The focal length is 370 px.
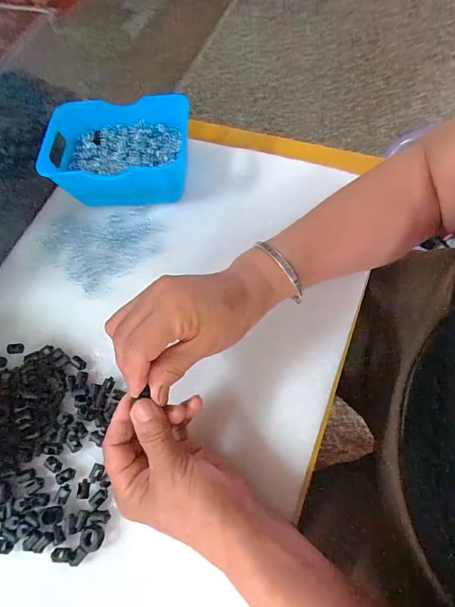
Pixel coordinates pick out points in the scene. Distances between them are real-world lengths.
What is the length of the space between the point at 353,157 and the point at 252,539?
0.41 metres

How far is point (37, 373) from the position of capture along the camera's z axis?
0.35 metres

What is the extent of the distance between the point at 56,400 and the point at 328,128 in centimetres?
108.6

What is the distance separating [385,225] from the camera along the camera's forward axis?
312mm

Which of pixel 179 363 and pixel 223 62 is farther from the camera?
pixel 223 62

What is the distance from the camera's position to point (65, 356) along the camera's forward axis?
0.35 metres

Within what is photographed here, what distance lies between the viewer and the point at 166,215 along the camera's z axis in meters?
0.41

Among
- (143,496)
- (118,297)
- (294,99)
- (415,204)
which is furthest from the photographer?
(294,99)

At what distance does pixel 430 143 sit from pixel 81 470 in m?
0.40

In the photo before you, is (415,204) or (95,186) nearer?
(415,204)

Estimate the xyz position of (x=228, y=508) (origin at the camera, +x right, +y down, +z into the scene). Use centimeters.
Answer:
(0.1, 13.6, 24.6)

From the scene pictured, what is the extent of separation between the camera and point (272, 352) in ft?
1.14

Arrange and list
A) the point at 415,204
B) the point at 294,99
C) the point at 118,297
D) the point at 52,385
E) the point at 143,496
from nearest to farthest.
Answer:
the point at 143,496
the point at 415,204
the point at 52,385
the point at 118,297
the point at 294,99

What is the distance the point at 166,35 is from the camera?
1.12 meters

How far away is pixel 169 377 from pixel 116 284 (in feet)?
0.53

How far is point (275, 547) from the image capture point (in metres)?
0.24

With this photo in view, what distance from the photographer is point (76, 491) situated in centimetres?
30.6

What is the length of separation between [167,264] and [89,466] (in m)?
0.20

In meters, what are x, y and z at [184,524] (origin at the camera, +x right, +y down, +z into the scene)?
(-0.028, 0.142, 0.239)

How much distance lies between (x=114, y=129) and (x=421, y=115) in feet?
3.37

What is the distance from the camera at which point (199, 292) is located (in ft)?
0.84

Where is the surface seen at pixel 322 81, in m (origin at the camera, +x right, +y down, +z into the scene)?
(0.294, -0.688, 1.147)

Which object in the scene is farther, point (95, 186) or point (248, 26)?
point (248, 26)
